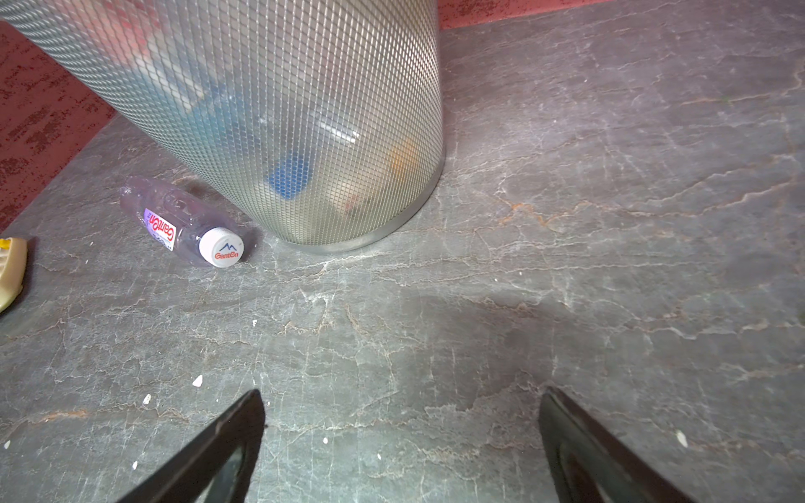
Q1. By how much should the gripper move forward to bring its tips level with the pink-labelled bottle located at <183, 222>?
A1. 17.9cm ahead.

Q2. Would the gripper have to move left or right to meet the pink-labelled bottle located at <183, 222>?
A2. Hmm, left.

